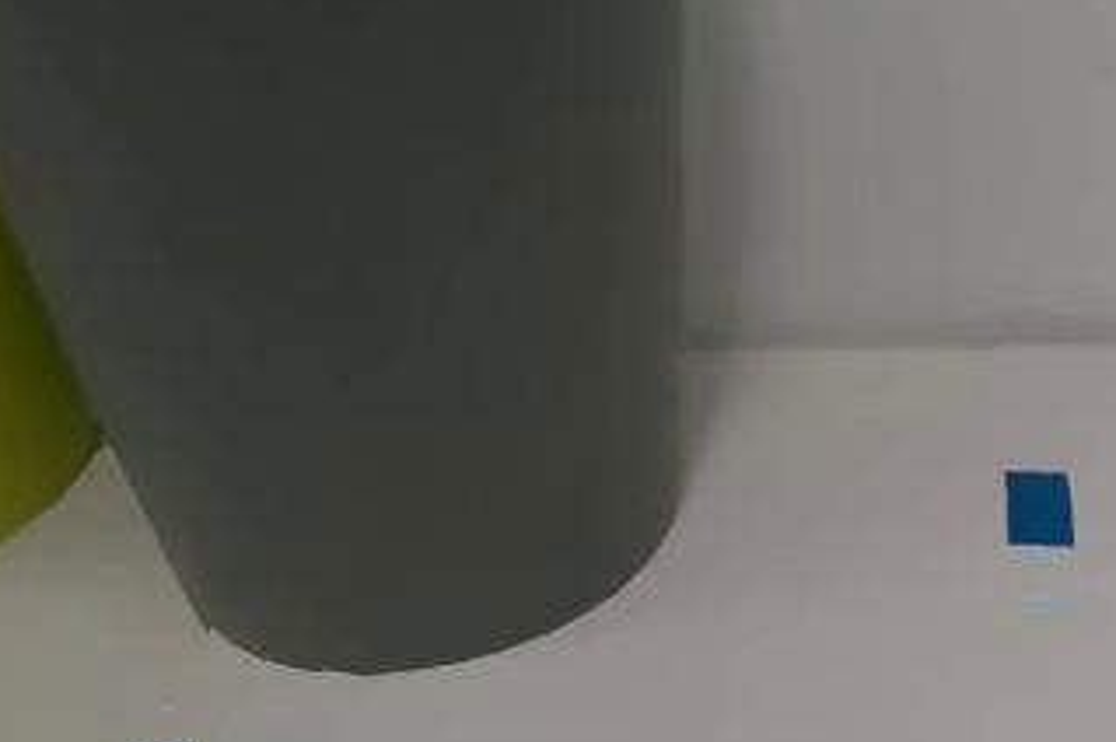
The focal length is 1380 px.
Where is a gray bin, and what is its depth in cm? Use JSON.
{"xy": [362, 201], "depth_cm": 29.4}
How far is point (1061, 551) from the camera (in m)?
0.39
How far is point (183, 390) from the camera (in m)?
0.32
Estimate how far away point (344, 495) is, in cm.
33.6
